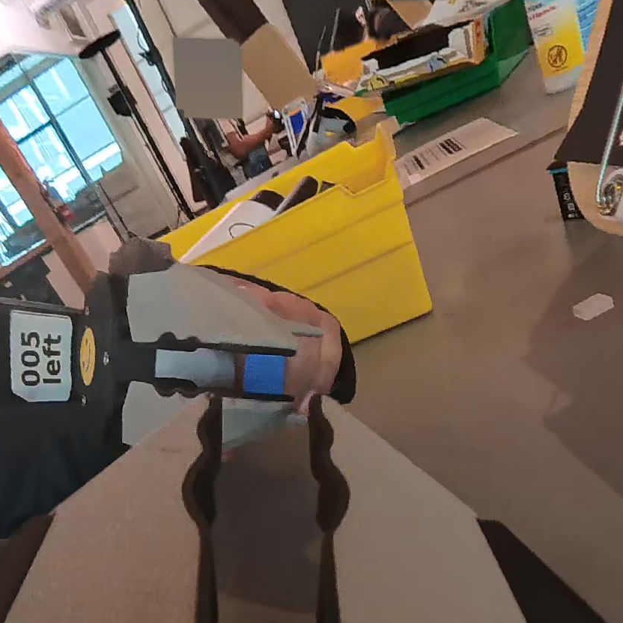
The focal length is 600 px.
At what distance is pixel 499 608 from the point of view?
74 millimetres

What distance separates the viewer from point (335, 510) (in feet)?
0.316

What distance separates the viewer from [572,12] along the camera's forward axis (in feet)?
2.689

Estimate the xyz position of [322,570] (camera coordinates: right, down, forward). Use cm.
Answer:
(0.2, 3.7, 7.9)

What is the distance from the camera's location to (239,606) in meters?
0.233

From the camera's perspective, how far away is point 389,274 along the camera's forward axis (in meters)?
0.415

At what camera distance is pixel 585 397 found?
0.271 metres

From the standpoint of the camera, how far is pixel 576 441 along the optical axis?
24.5 cm

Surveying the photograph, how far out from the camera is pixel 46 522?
0.280ft

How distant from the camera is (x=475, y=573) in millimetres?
80
